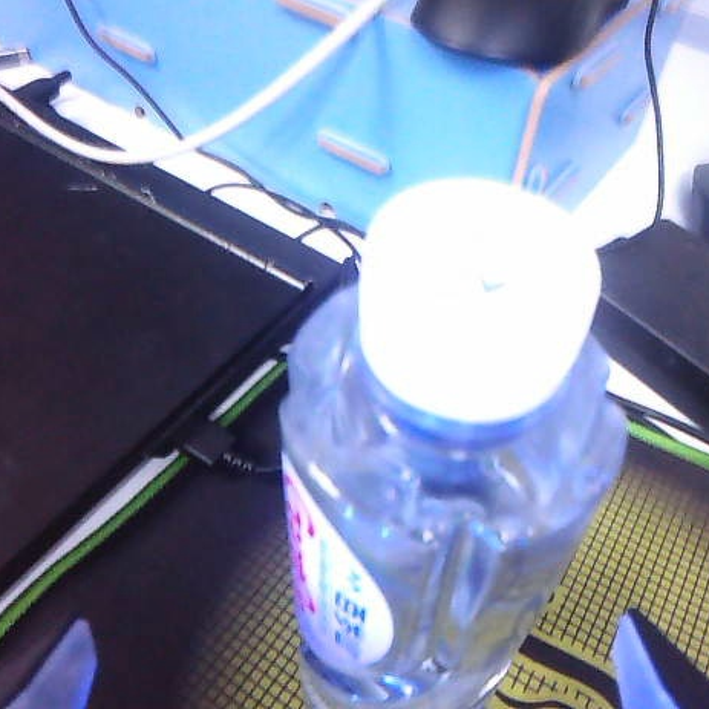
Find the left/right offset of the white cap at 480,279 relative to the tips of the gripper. 1.6 cm right
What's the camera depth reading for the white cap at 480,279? About 8.9 cm
